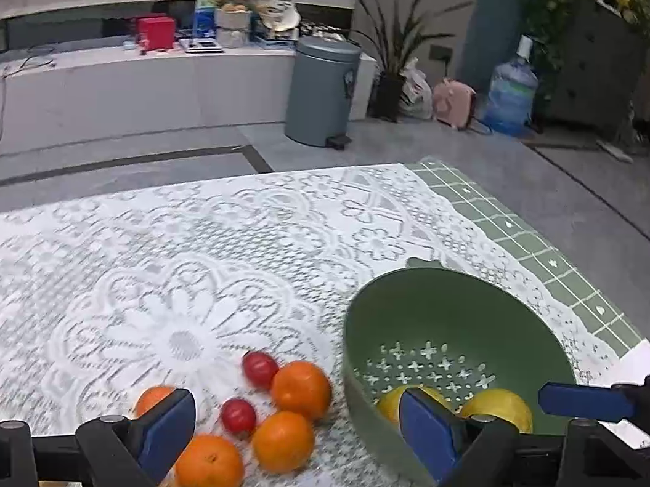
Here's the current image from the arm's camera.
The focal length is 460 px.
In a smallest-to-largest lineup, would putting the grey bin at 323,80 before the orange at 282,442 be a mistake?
yes
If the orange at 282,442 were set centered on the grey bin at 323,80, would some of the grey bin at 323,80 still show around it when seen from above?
yes
